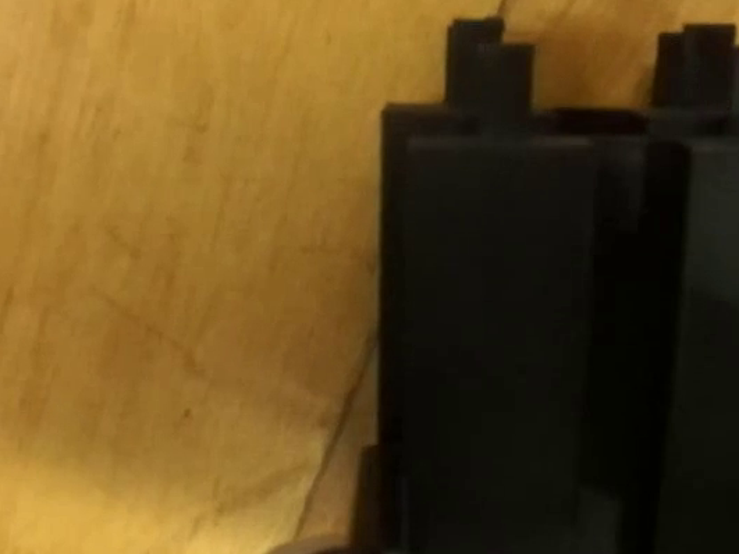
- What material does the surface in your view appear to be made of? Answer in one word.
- Wood
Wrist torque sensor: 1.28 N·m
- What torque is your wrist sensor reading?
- 1.28 N·m
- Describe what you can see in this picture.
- A dark black object with flat panels and small blocky projections at its top fills the right side of the view, against a yellowish-brown wooden surface with visible grain and scratches.
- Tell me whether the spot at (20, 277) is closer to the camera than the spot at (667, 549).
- No.
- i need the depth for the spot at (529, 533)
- 0.140 metres.
